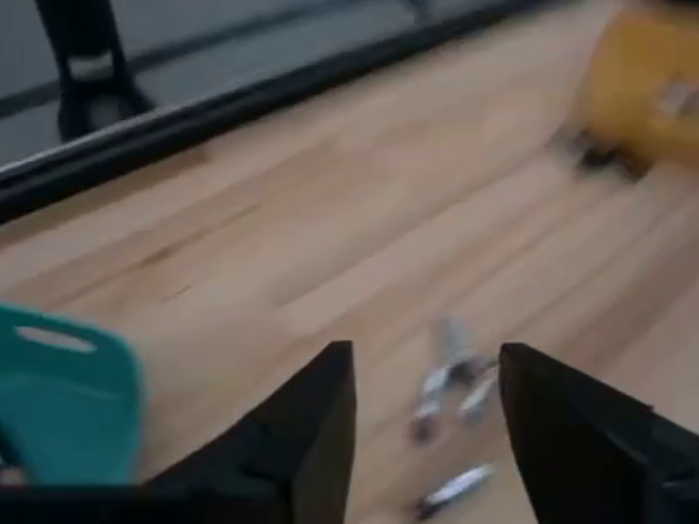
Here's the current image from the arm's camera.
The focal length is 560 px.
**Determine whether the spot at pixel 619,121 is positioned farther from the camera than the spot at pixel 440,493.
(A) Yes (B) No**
(A) Yes

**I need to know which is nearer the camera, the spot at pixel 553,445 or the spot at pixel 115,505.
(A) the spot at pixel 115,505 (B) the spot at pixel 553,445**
(A) the spot at pixel 115,505

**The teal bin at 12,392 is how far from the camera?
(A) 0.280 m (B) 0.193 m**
(A) 0.280 m

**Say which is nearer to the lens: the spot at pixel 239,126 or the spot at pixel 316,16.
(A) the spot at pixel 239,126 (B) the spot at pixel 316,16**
(A) the spot at pixel 239,126

